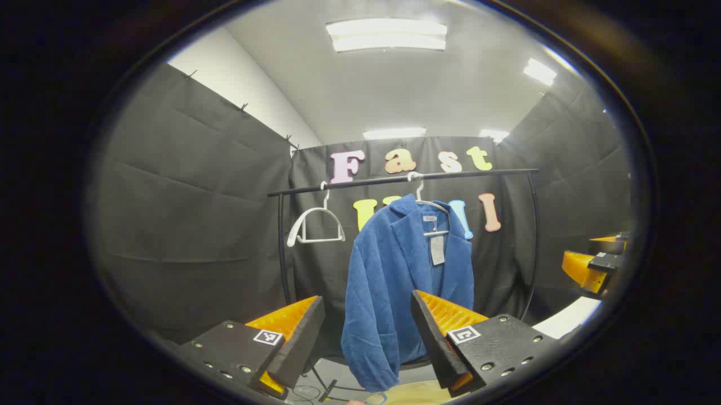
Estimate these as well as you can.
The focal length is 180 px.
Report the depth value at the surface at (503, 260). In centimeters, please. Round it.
That's 86 centimeters.
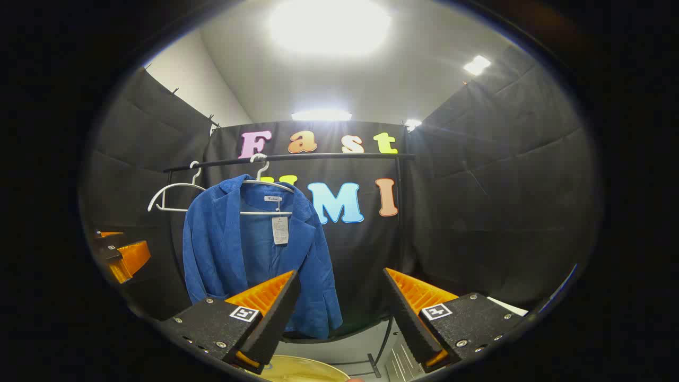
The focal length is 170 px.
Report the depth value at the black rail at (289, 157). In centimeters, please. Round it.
That's 47 centimeters.
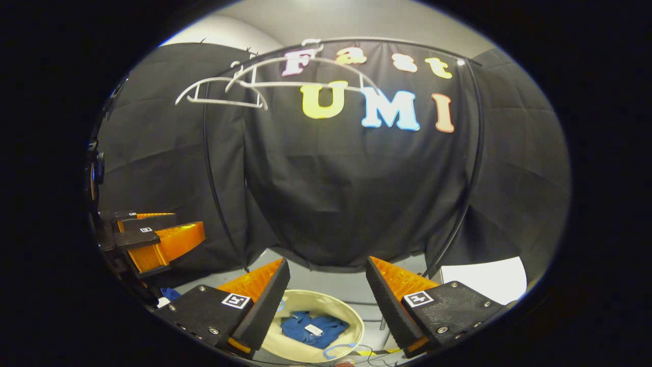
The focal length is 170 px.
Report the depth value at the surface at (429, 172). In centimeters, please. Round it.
That's 87 centimeters.
